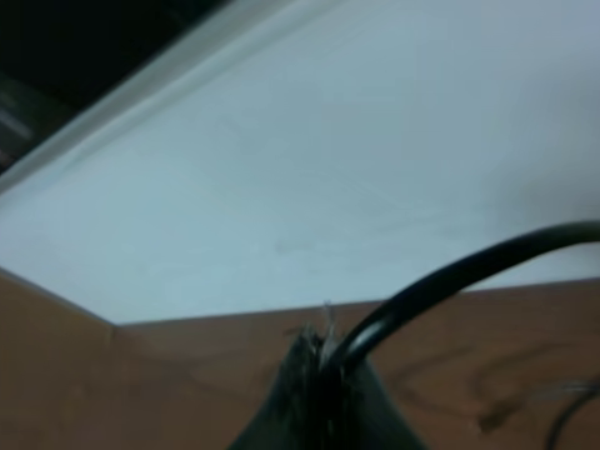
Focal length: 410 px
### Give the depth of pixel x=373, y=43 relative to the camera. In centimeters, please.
Approximately 25.5 cm.

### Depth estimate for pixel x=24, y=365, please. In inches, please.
31.7 in or so.

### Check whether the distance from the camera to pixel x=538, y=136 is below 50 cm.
Yes.

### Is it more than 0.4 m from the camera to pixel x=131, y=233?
Yes.

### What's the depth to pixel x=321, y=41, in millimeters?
The depth is 264 mm.

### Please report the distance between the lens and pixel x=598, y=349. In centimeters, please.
35.3 cm, roughly.

